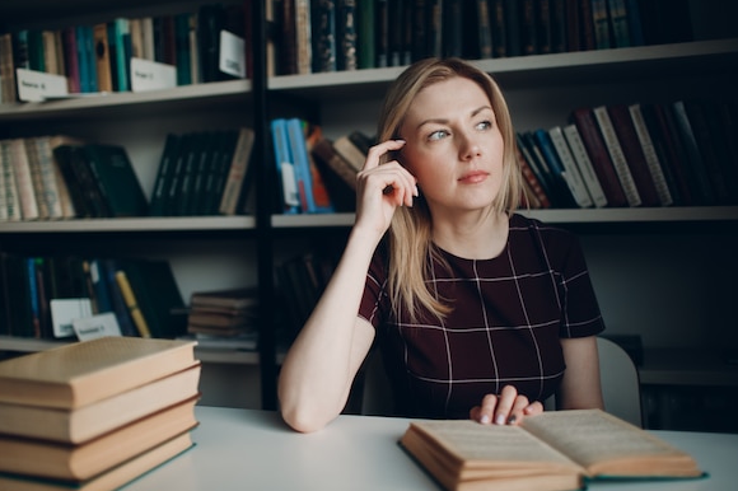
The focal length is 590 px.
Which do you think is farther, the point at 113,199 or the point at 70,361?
the point at 113,199

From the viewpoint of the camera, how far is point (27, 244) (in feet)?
7.84

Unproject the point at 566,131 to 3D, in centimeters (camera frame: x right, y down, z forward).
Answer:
(52, -30, 155)

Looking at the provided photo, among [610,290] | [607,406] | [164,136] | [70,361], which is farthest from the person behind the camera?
[164,136]

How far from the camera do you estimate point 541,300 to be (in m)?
1.29

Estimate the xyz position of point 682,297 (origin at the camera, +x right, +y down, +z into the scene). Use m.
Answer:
(0.94, 0.15, 1.75)

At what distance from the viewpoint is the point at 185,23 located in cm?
194

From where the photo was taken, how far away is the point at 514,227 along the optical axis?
4.53ft

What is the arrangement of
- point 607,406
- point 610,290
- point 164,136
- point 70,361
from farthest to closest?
point 164,136, point 610,290, point 607,406, point 70,361

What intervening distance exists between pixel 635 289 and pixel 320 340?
46.3 inches

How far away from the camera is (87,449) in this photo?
68 cm

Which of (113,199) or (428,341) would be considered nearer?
(428,341)

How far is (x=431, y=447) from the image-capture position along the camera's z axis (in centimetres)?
74

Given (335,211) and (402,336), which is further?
(335,211)

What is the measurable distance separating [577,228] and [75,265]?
5.36ft

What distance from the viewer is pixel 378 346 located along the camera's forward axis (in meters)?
1.33

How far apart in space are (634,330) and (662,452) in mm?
1191

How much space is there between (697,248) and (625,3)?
0.75m

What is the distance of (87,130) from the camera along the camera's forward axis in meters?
2.36

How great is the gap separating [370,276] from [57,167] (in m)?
1.38

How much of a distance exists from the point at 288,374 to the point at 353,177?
2.71ft

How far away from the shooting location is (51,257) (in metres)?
2.08

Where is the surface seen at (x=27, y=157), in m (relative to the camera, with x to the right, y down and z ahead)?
(-1.19, -0.31, 2.08)
